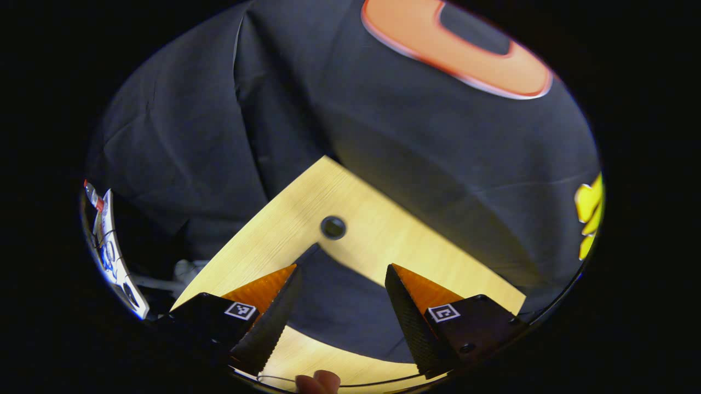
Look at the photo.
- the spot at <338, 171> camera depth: 400 mm
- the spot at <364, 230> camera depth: 334 mm
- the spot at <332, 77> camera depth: 217 mm
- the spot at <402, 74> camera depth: 165 mm
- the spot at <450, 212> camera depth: 316 mm
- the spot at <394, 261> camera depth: 312 mm
